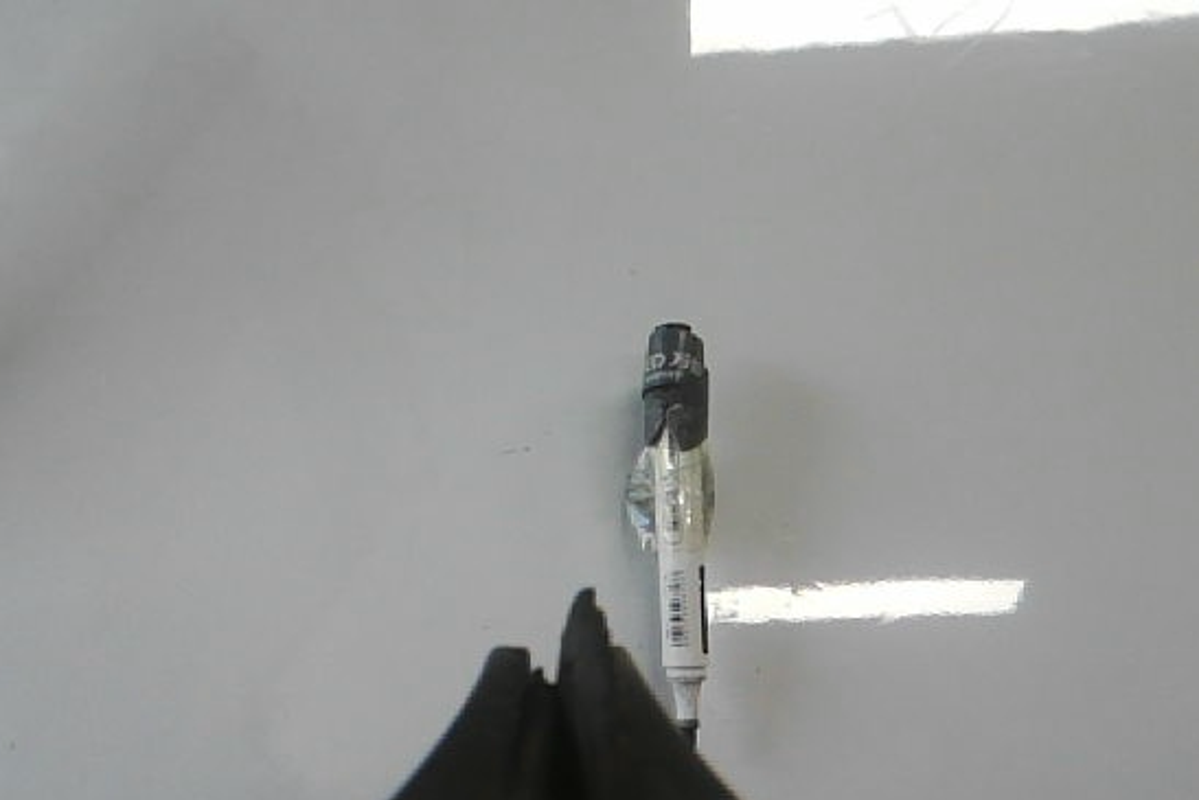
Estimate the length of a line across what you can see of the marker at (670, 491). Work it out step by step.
Physical span: about 11.8 cm
Opposite edges: (670, 323), (670, 689)
Span in the image = 689 - 323 = 366 px
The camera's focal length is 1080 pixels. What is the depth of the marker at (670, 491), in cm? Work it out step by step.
Depth = focal length * physical span / span in the image = 1080 * 11.8 / 366 = 34.8 cm
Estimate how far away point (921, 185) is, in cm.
39.0
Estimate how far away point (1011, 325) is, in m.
0.380
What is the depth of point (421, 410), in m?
0.377
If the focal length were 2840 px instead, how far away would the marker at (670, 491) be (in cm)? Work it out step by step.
Depth = focal length * physical span / span in the image = 2840 * 11.8 / 366 = 91.6 cm
